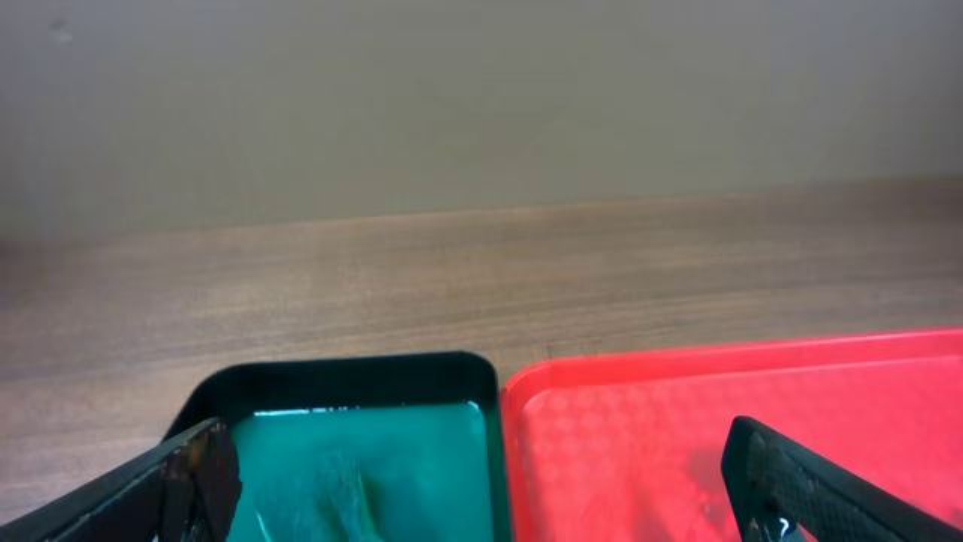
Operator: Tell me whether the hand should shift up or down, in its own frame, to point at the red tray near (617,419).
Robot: down
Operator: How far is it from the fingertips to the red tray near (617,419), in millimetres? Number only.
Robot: 242
